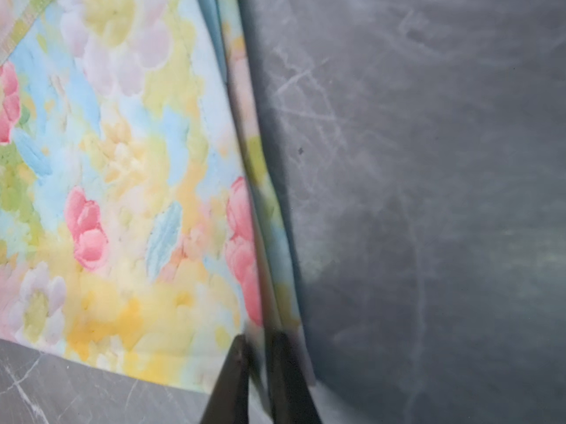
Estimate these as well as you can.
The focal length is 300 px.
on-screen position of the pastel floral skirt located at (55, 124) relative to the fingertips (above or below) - Above
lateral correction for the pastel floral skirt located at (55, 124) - Left
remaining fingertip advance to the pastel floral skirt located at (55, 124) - 7.1 centimetres
